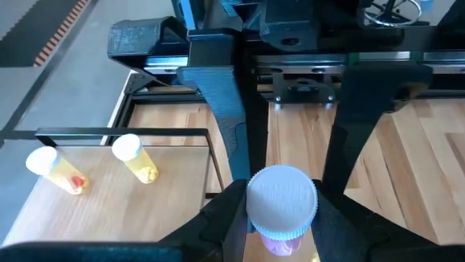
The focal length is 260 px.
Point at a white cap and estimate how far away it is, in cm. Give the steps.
Position in the image: (281, 189)
Endpoints: (282, 165), (282, 239)
Size in pixels = 239 − 165 = 74 px
True size ≈ 2.6 cm
Distance = focal length × true size / size in pixels = 260 × 2.6 / 74 = 9.1 cm
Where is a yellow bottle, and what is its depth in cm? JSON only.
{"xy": [129, 152], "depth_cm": 24.7}
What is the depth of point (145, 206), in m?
0.27
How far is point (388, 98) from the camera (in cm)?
11.7
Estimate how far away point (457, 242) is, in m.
0.39
